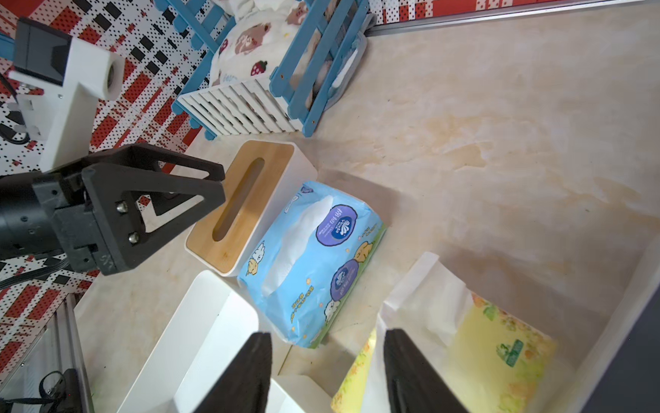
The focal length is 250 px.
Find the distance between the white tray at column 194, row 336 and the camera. About 318 millimetres
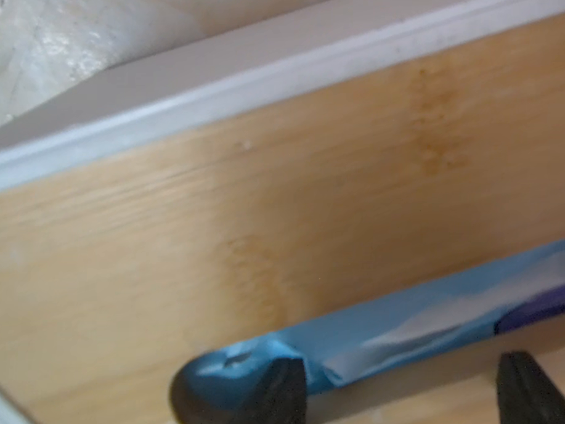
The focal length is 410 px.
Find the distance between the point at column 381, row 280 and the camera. About 81 millimetres
